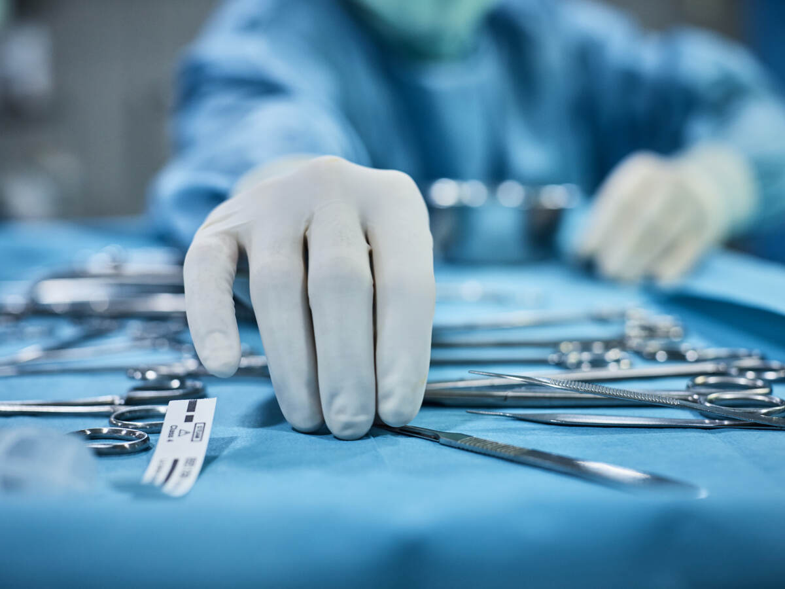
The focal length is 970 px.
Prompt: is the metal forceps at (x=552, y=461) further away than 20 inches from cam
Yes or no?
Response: no

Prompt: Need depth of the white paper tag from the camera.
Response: roughly 11.6 inches

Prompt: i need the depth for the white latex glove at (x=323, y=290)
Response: roughly 12.0 inches

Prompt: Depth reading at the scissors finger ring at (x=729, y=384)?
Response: roughly 13.9 inches

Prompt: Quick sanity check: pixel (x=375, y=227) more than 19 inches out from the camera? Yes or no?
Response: no

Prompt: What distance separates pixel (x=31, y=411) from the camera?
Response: roughly 13.1 inches

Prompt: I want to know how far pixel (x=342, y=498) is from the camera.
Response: roughly 10.4 inches

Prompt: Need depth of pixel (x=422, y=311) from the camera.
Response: roughly 12.2 inches

